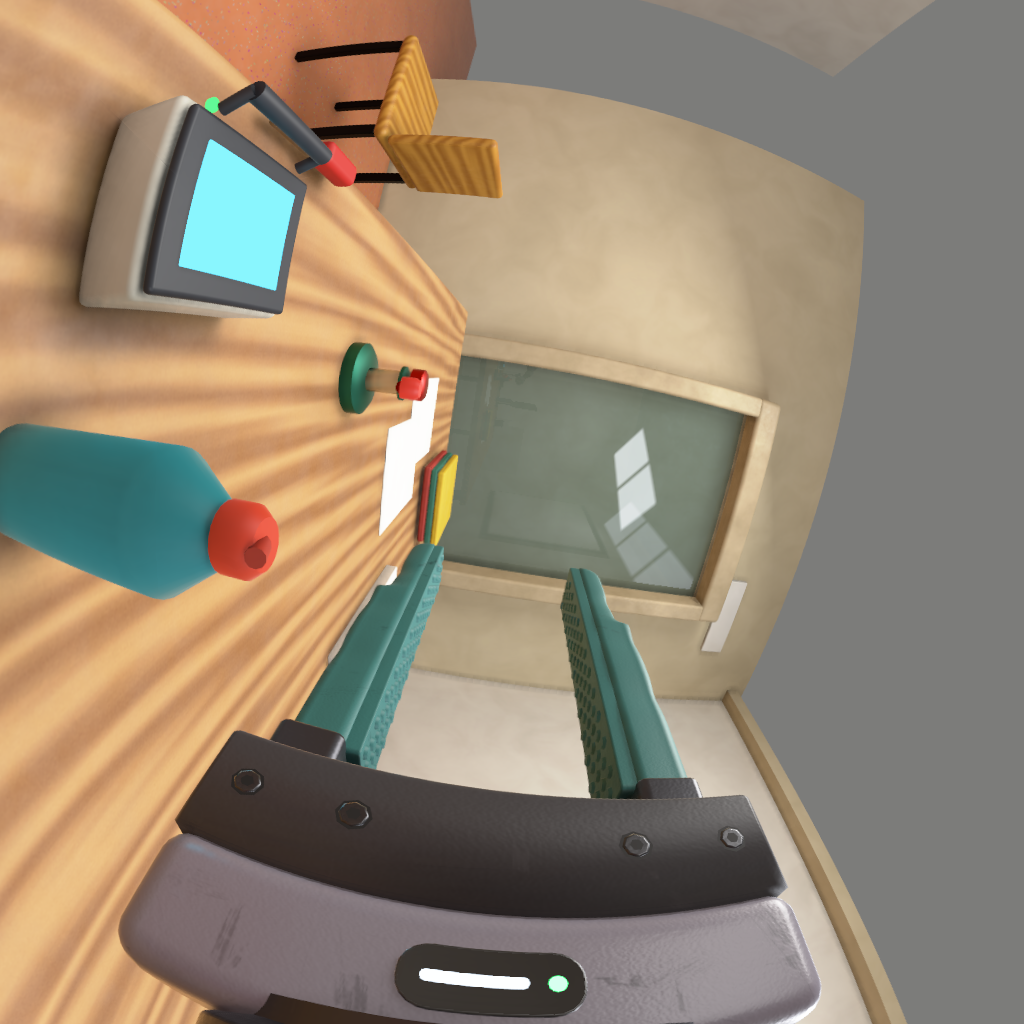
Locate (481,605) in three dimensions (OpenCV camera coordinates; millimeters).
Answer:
(-207, 634, 3030)

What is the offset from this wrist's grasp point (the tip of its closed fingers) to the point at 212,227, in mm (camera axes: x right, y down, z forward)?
(-166, -185, 15)

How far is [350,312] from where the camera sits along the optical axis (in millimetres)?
573

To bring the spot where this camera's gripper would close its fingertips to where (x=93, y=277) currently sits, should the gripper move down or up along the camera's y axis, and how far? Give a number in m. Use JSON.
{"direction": "up", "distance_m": 0.149}

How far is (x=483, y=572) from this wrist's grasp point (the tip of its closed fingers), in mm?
2678

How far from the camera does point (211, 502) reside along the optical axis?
134 mm

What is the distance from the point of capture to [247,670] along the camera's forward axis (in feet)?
1.420

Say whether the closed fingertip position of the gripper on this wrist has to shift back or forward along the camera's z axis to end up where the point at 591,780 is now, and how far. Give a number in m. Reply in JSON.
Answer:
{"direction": "back", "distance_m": 0.080}

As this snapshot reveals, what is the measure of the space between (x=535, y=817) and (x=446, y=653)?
329.1 cm

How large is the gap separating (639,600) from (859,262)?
2.943 m

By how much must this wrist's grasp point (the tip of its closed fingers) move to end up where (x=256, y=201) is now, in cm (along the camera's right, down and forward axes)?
(-16.0, -22.3, 4.4)

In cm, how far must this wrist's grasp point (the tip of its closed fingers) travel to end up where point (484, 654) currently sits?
315.3

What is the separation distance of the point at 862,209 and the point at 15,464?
407.0 centimetres

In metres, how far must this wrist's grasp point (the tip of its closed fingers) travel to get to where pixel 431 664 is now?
3.271

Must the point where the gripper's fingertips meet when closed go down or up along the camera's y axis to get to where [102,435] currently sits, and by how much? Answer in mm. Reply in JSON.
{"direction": "up", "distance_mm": 56}

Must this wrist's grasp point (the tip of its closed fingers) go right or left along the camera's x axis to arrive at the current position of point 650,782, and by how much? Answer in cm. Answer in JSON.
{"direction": "right", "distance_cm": 2.8}

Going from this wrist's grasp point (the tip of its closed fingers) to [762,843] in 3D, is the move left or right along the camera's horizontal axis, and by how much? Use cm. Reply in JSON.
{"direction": "right", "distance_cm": 3.9}

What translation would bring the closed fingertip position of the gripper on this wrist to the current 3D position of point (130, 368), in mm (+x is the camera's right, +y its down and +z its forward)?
(-244, -117, 44)

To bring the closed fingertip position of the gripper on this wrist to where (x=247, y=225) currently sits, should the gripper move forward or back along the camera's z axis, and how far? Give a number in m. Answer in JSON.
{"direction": "forward", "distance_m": 0.046}

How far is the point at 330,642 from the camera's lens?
2.392 ft
